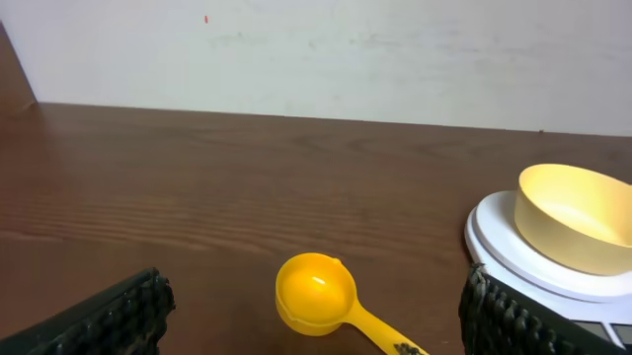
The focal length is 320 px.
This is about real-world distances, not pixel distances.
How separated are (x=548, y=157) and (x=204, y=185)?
1.772 feet

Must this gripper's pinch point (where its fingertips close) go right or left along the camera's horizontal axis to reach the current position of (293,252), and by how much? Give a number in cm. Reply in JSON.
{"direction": "left", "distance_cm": 2.4}

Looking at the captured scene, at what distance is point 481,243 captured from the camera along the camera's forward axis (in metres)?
0.313

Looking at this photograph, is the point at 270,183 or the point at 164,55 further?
the point at 164,55

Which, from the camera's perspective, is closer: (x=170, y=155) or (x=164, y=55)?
(x=170, y=155)

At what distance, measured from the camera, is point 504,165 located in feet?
1.626

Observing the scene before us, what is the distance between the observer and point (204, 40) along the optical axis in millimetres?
545

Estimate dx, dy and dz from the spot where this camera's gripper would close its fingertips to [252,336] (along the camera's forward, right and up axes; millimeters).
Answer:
(152, -51, -90)

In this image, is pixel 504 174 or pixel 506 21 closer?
pixel 504 174

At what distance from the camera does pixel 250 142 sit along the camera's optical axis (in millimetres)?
517

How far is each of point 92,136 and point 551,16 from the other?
0.761 metres

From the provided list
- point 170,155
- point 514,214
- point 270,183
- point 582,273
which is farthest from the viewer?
point 170,155

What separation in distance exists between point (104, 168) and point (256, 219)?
24.1 centimetres

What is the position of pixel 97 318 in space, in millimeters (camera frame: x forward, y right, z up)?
(67, -47, -30)

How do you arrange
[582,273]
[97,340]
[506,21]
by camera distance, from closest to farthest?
[97,340], [582,273], [506,21]

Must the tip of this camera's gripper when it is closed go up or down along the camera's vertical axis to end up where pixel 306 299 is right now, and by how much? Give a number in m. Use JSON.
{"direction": "down", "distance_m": 0.068}

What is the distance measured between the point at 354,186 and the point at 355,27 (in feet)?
0.916

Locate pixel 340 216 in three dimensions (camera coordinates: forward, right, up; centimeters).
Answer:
(37.4, 2.5, -4.5)

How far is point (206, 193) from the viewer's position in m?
0.396

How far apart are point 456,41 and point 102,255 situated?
22.82 inches

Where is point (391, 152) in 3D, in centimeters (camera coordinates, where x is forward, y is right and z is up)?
(51.4, 11.6, 4.0)

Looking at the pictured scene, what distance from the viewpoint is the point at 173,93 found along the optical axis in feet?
1.957

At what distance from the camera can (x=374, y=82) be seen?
574 mm

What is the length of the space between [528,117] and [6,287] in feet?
2.522

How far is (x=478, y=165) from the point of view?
0.492 meters

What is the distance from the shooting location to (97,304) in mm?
69

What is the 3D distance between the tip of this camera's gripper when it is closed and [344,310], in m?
0.170
